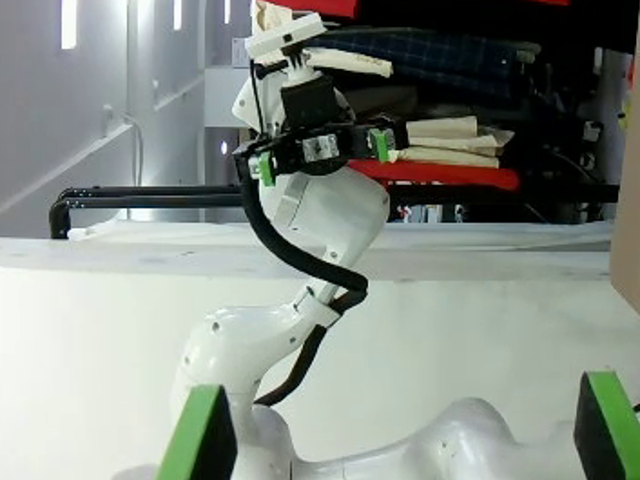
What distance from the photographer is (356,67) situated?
174.6cm

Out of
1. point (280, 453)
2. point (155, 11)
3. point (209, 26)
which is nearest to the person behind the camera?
point (280, 453)

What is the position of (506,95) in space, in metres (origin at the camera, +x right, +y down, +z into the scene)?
(0.522, -0.408, 1.772)

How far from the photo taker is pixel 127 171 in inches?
143.24

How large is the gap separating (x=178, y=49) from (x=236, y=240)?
9.148 ft

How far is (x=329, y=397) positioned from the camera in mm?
2011

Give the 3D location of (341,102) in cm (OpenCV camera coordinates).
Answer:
(2.0, -13.1, 61.7)

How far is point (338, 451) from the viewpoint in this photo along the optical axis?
207.8 cm

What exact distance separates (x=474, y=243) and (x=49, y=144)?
1.819 m

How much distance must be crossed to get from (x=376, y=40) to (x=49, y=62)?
1.600 meters

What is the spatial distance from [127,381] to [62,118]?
1412mm

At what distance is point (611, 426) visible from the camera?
113 mm

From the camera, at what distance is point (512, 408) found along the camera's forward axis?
2046mm

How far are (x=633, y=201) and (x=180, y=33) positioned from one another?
415.1cm

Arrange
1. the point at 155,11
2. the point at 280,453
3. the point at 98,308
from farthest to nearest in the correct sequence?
the point at 155,11 > the point at 98,308 > the point at 280,453

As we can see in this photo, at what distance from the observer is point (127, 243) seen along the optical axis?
2.085m

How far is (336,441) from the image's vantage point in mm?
2063

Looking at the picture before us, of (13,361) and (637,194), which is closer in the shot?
(637,194)

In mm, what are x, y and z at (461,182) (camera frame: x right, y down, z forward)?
(434, -178, 1990)

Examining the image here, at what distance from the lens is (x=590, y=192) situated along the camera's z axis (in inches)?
90.88

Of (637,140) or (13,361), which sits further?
(13,361)

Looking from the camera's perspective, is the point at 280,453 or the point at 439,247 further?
the point at 439,247

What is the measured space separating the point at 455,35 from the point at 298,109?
1286 mm
